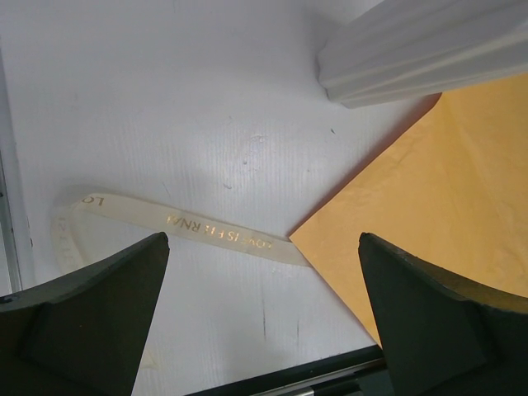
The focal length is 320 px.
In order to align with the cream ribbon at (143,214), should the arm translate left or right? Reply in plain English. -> Left, that's it.
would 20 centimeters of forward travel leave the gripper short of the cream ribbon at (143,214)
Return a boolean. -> False
